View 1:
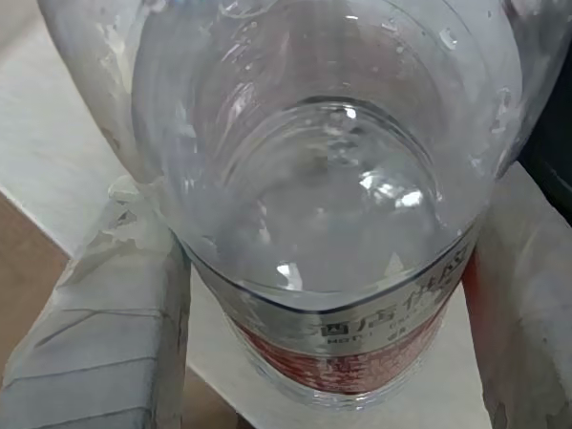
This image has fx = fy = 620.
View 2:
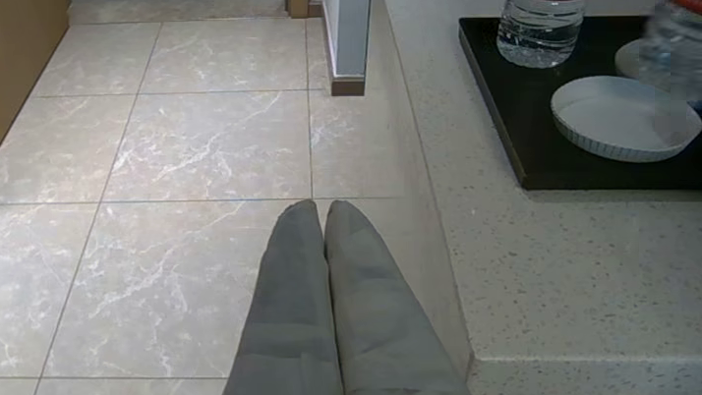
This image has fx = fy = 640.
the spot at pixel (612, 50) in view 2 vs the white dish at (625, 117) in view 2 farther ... The spot at pixel (612, 50) in view 2.
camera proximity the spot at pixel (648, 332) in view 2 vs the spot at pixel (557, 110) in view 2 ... The spot at pixel (648, 332) in view 2.
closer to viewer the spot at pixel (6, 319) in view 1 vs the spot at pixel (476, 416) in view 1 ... The spot at pixel (476, 416) in view 1.
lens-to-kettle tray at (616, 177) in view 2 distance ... 470 mm.
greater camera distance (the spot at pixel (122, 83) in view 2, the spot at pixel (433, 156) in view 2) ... The spot at pixel (122, 83) in view 2.
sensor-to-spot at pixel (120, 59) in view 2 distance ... 2573 mm.
